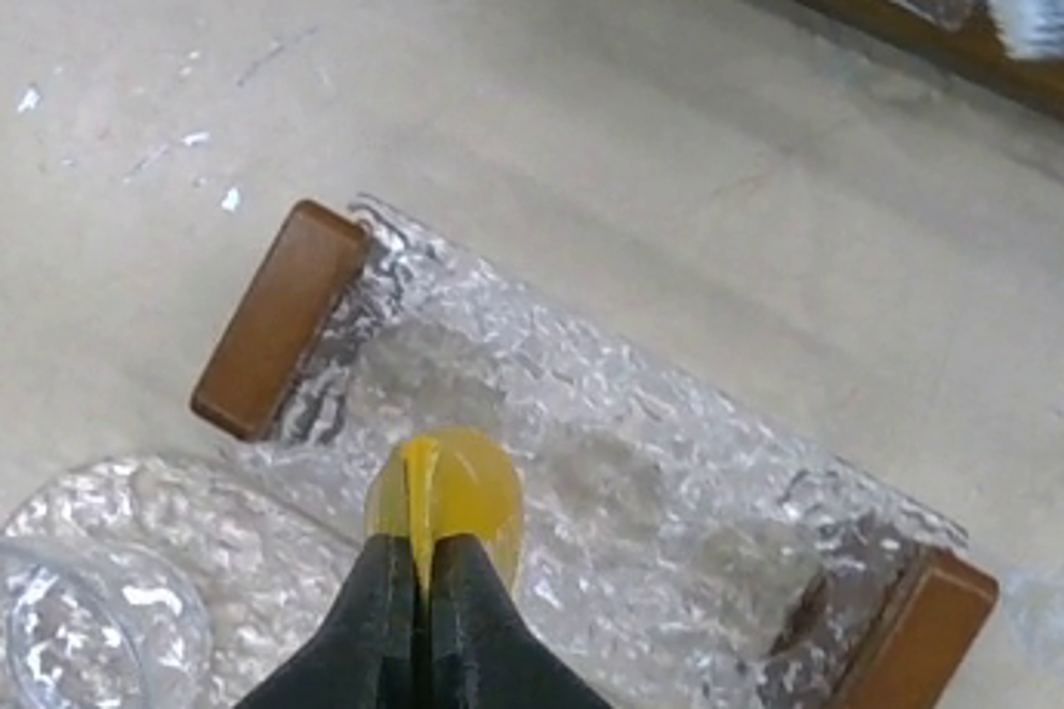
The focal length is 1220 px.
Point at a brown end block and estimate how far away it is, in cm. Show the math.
Position in the image: (313, 260)
Endpoints: (222, 425), (337, 218)
Size in the image = sqrt((337 - 222)**2 + (425 - 218)**2) = 237 px
Actual size ~ 5.7 cm
Depth = focal length * actual size / size in the image = 1220 * 5.7 / 237 = 29.3 cm
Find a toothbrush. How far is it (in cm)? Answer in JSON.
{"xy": [1053, 7], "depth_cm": 20.3}
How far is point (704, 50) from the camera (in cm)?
35.5
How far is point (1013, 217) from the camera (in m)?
0.35
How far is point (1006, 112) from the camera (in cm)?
34.8
